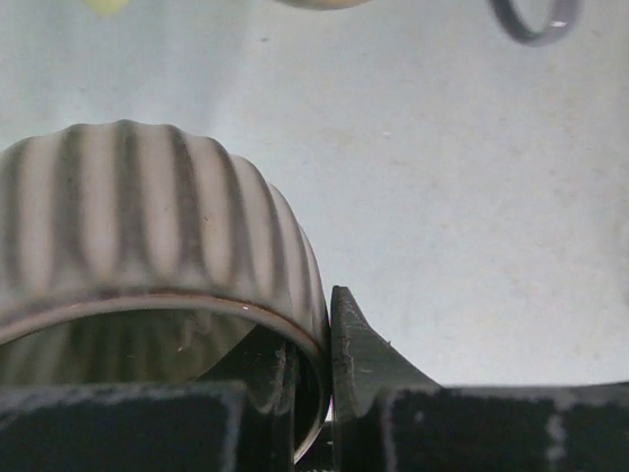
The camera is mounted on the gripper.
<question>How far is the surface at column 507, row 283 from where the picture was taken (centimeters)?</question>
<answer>31.0 cm</answer>
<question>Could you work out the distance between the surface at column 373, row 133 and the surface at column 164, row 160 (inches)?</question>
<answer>6.7 in</answer>
